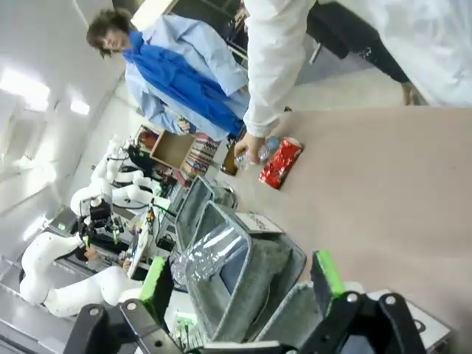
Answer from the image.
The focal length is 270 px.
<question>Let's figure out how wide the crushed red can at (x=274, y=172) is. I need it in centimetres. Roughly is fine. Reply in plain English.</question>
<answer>In reality, the crushed red can at (x=274, y=172) is 5 cm wide.</answer>
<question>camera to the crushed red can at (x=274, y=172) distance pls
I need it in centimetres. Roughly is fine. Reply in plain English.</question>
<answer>The crushed red can at (x=274, y=172) sits 62 cm from the camera.</answer>
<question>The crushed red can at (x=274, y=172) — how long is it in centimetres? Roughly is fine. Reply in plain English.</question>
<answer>Based on the photo, the length of the crushed red can at (x=274, y=172) is estimated at 12 cm.</answer>
